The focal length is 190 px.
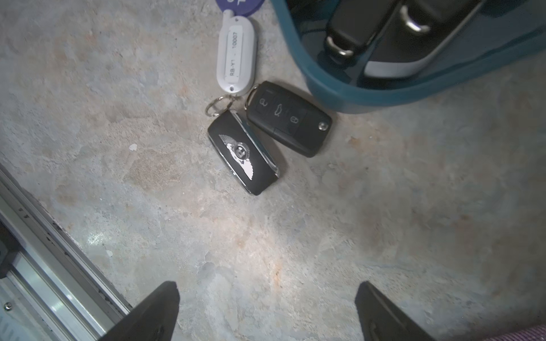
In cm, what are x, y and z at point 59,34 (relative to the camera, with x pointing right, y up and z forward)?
(-22.5, 14.7, 20.9)

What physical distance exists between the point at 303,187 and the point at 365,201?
0.165ft

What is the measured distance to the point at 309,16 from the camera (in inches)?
5.73

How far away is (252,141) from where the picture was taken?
0.154 meters

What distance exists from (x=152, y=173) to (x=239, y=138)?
10.4cm

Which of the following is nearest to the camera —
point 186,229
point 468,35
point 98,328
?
point 468,35

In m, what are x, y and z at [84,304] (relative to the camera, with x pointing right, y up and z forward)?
(-0.212, -0.137, 0.222)

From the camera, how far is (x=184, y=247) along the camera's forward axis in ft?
0.625

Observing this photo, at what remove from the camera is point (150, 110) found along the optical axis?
7.51 inches

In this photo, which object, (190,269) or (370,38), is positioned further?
(190,269)

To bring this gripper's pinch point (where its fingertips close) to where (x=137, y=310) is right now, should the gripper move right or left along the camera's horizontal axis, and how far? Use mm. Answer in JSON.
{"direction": "left", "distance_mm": 48}

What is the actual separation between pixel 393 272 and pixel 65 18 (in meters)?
0.396

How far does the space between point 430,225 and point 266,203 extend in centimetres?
12.8

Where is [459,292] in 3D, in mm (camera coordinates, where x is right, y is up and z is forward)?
(147, -80, 144)

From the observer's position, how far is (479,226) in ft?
0.455

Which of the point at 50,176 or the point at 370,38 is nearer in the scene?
the point at 370,38

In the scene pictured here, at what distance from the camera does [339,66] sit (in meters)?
0.145

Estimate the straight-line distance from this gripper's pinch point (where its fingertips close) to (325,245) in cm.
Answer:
8.4

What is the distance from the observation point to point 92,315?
22.0cm

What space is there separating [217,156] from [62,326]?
10.76 inches

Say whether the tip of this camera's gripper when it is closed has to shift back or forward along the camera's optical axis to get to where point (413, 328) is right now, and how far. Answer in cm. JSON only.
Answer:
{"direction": "back", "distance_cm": 3.1}

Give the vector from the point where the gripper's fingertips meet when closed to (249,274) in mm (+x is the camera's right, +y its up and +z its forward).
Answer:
(-16, -32, 83)

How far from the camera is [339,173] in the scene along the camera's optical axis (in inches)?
6.16

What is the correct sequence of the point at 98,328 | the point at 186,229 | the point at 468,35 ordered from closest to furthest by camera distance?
the point at 468,35
the point at 186,229
the point at 98,328

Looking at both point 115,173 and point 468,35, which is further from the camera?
point 115,173

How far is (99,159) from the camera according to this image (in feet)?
0.678

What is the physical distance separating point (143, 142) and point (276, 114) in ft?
0.461
